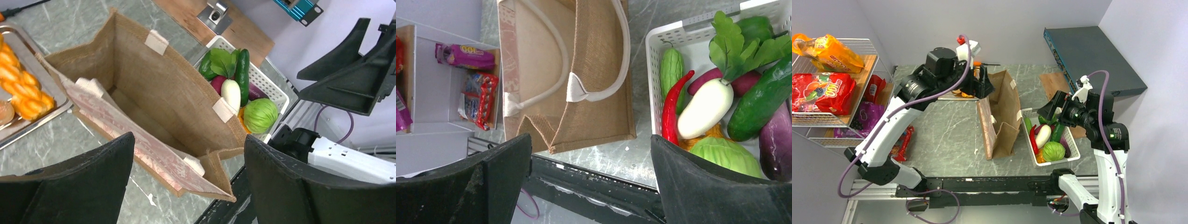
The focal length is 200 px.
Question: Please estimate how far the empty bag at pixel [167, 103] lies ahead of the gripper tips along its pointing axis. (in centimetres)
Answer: 22.7

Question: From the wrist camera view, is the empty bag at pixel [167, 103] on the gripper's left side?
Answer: yep

